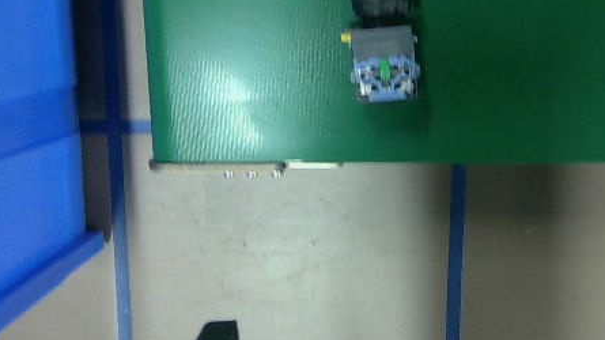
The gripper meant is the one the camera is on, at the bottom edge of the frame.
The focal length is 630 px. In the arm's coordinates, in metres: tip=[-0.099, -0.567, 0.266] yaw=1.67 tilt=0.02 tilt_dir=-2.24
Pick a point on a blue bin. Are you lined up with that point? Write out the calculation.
Blue bin: pixel (21, 237)
Where the gripper would land: (415, 150)
Offset right in the picture ≈ -0.232 m
Offset up in the picture ≈ -0.034 m
Picture right, in the arm's axes = (cos(yaw), sin(yaw)) = (cos(1.67), sin(1.67)) = (-0.099, 0.995)
Picture up, in the arm's axes = (-sin(yaw), cos(yaw)) = (-0.995, -0.099)
Move = offset right × picture right + offset up × picture up = -0.232 × (-0.099, 0.995) + (-0.034) × (-0.995, -0.099) = (0.057, -0.227) m
New position = tip + move = (-0.099, -0.567) + (0.057, -0.227) = (-0.042, -0.794) m
Distance to move = √(0.057² + (-0.227)²) = 0.234 m
Lined up (within 0.02 m)? 0.234 ≥ 0.02, so no
